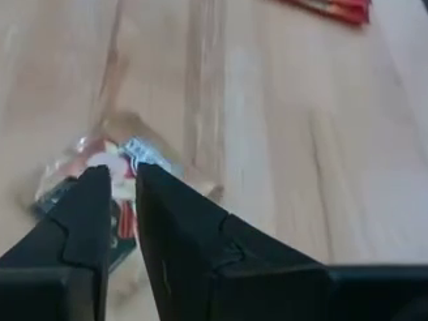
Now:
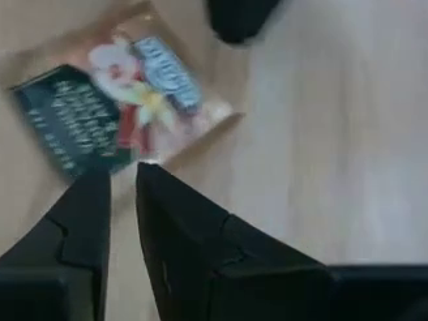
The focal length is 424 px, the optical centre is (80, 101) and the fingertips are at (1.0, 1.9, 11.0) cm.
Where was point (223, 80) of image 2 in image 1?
[203, 160]
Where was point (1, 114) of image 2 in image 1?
[25, 229]
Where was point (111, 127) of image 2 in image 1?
[113, 222]
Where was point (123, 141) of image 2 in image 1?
[123, 233]
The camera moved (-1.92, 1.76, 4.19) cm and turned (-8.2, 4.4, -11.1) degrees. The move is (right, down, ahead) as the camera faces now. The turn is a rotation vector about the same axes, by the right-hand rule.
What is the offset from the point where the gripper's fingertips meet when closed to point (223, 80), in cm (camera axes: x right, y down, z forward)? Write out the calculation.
In image 1: (203, 160)
Lens distortion: small
Without the rotation = (203, 160) rotated by (8.2, -4.4, 11.1) degrees = (160, 118)
Parallax in x = 160 - 223 = -63 px
Pixels from centre = 160 - 80 = 80 px
Depth = (focal length * move right - pixels from centre * move ahead) / parallax = (424 * (-1.92) - 80 * 4.19) / (-63) = (-814.08 - 335.2) / (-63) = -1149.28 / (-63) = 18.2 cm
Right of the camera = (x - centre x) * depth / focal length = (223 - 80) * 18.2 / 424 = 6.1 cm
Down from the camera = (y - centre y) * depth / focal length = (80 - 101) * 18.2 / 424 = -0.9 cm
Offset = (right, down, depth) - fingertips = (6.1, -0.9, 18.2) - (1.0, 1.9, 11.0) = (5.1, -2.8, 7.2) cm
If I closed now, would that point be between the fingertips? no
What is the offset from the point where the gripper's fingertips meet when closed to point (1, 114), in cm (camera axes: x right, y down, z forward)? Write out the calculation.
In image 1: (25, 229)
Lens distortion: small
Without the rotation = (25, 229) rotated by (8.2, -4.4, 11.1) degrees = (-24, 151)
Parallax in y = 151 - 114 = 37 px
Pixels from centre = 151 - 101 = 50 px
Depth = (focal length * move down - pixels from centre * move ahead) / parallax = (424 * 1.76 - 50 * 4.19) / 37 = (746.24 - 209.5) / 37 = 536.74 / 37 = 14.5 cm
Right of the camera = (x - centre x) * depth / focal length = (1 - 80) * 14.5 / 424 = -2.7 cm
Down from the camera = (y - centre y) * depth / focal length = (114 - 101) * 14.5 / 424 = 0.4 cm
Offset = (right, down, depth) - fingertips = (-2.7, 0.4, 14.5) - (1.0, 1.9, 11.0) = (-3.7, -1.5, 3.5) cm
If I closed now, would that point be between the fingertips? no
